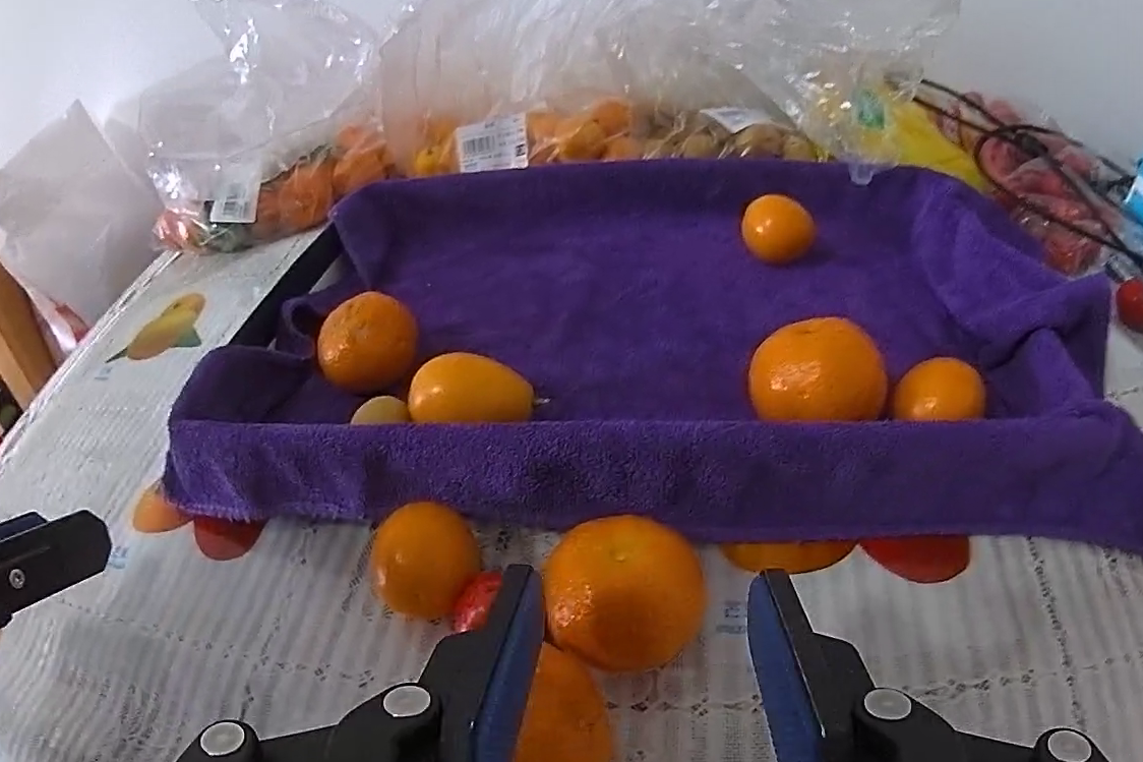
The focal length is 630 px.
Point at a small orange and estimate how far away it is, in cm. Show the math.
Position in the image: (776, 228)
Opposite edges: (741, 229), (816, 229)
Span in pixels = 816 - 741 = 75 px
Physical span ≈ 3.5 cm
Depth = focal length · physical span / span in pixels = 630 · 3.5 / 75 = 29.4 cm
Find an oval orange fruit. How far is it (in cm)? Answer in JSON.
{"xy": [470, 392], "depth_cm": 19.7}
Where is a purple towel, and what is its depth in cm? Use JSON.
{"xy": [634, 301], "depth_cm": 27.3}
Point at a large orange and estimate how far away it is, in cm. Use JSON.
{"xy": [819, 370], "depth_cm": 18.4}
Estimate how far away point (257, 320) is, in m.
0.238
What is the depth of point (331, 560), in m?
0.187
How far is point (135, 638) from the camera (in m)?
0.158
